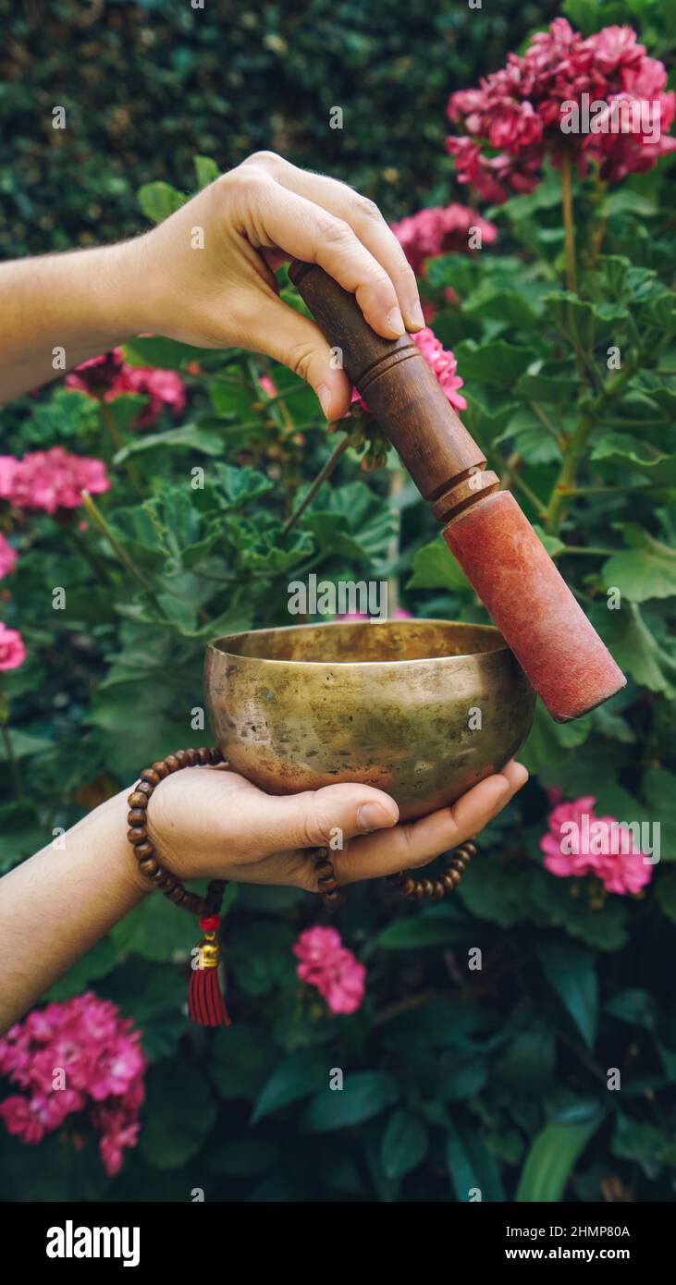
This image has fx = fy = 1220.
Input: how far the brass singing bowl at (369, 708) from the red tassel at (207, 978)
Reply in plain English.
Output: Straight-line distance, the brass singing bowl at (369, 708) to the red tassel at (207, 978): 6.1 inches.
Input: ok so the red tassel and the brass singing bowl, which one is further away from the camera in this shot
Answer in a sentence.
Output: Of the two, the red tassel and the brass singing bowl, the farther is the red tassel.
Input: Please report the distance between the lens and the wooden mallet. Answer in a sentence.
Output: The estimated depth of the wooden mallet from the camera is 18.0 inches.
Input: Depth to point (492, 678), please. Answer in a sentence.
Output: The photo places point (492, 678) at a depth of 18.0 inches.
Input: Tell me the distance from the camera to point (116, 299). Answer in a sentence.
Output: The depth of point (116, 299) is 21.6 inches.
